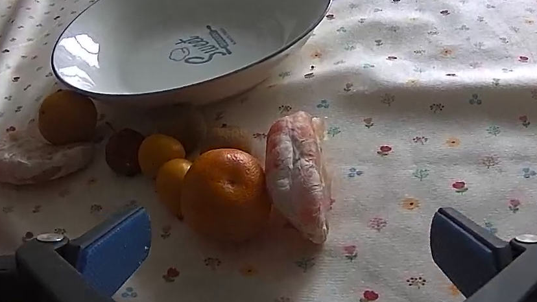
- 3 inches wide hole, the orange near column 224, row 186 pass or not
A) Yes
B) No
- A)
- Which object, the flower-print cloth or the orange near column 224, row 186, has more distance to the camera?
A) the flower-print cloth
B) the orange
- A)
- If you measured straight from the orange near column 224, row 186 to the flower-print cloth near column 465, row 72 with a ruler, what would you get?
A) 12 inches
B) 2 inches
C) 4 inches
D) 7 inches
- D)
